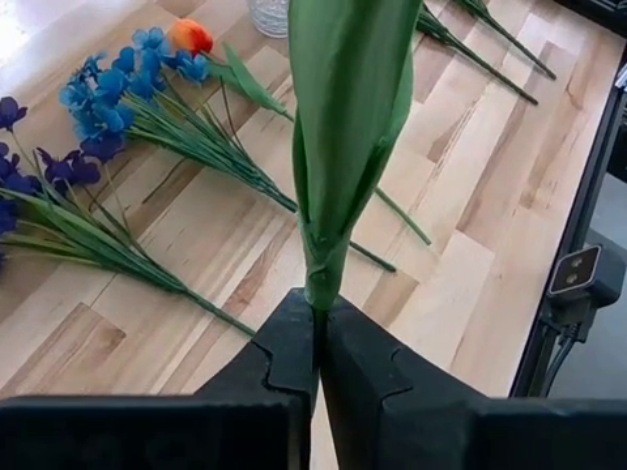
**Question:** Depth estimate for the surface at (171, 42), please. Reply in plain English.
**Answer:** Along the camera's viewing axis, the surface at (171, 42) is 0.412 metres out.

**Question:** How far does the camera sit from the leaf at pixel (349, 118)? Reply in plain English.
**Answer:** The leaf at pixel (349, 118) is at a depth of 0.080 metres.

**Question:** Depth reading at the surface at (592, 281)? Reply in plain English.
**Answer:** Measured from the camera, the surface at (592, 281) is 0.347 metres away.

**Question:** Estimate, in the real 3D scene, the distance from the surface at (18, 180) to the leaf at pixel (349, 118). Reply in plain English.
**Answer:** In the real scene, the surface at (18, 180) and the leaf at pixel (349, 118) are separated by 0.299 metres, point to point.

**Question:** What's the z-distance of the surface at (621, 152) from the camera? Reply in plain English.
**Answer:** As far as I can tell, the surface at (621, 152) is 0.708 metres from the camera.

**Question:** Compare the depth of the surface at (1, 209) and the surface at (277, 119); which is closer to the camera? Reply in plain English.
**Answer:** For the surface at (1, 209) versus the surface at (277, 119), closer to the camera is the surface at (1, 209).

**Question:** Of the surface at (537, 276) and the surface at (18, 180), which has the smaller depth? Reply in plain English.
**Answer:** Between the surface at (18, 180) and the surface at (537, 276), the nearer to the camera turns out to be the surface at (18, 180).

